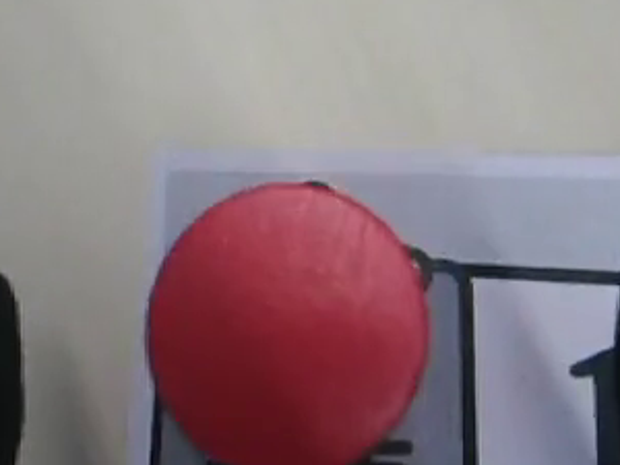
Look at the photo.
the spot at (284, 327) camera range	124 mm
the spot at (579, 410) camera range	179 mm
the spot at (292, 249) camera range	126 mm
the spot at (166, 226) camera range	179 mm
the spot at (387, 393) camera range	123 mm
